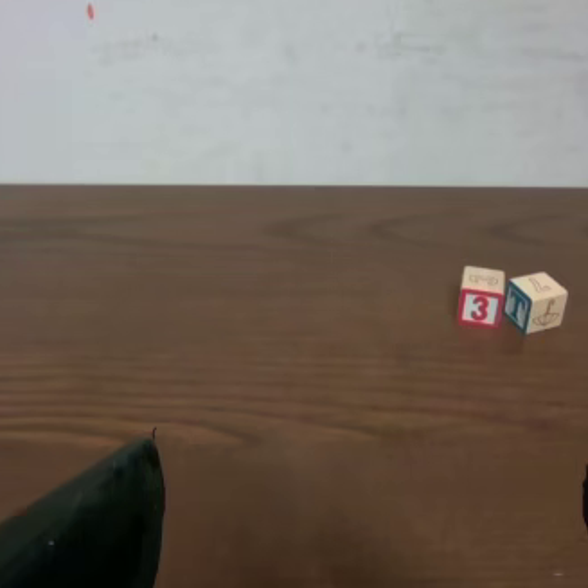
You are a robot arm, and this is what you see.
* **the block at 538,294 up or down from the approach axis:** Down.
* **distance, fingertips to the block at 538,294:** 321 mm.
